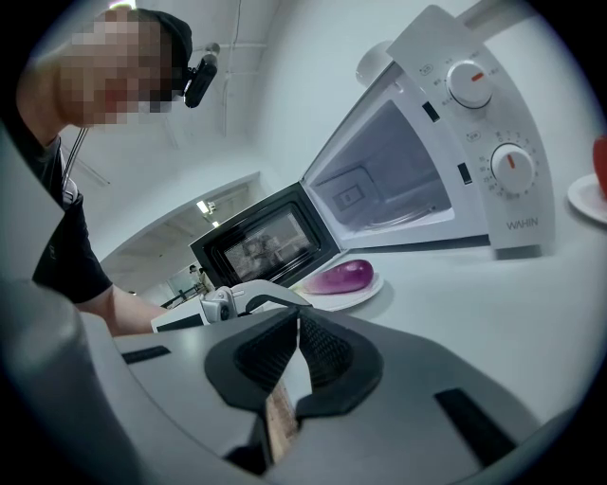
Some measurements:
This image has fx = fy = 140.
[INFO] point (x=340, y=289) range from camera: 8.4 inches
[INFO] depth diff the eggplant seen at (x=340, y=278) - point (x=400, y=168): -6.3 inches
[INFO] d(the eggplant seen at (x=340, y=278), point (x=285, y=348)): 5.8 inches
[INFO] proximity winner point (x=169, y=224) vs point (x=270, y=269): point (x=270, y=269)
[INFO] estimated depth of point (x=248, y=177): 94.8 inches
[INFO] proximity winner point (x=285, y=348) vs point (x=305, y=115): point (x=285, y=348)
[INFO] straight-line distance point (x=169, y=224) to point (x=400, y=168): 193.6 inches
